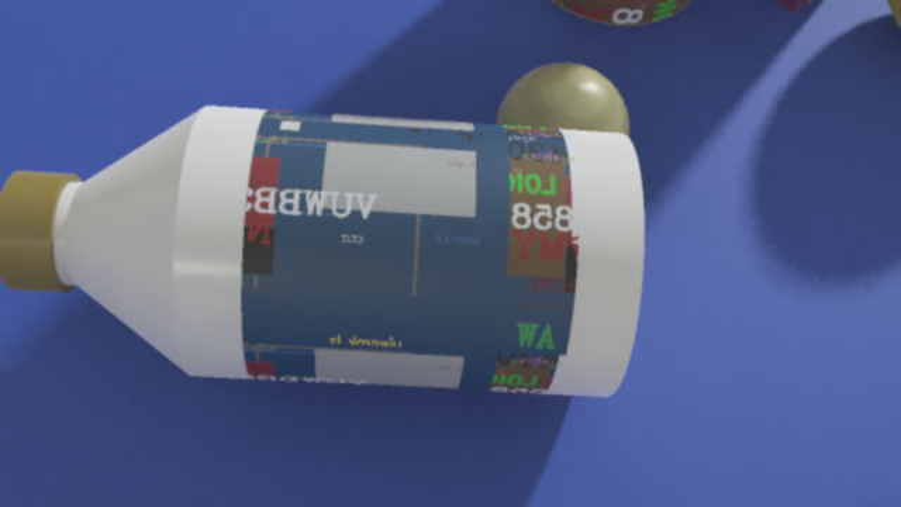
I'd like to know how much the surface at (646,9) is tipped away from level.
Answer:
about 90 degrees
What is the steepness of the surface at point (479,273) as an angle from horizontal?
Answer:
about 36 degrees
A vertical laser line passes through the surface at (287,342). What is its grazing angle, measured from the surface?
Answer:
about 17 degrees
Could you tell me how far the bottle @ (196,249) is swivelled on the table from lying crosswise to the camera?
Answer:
about 1 degree
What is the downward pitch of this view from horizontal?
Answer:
about 58 degrees
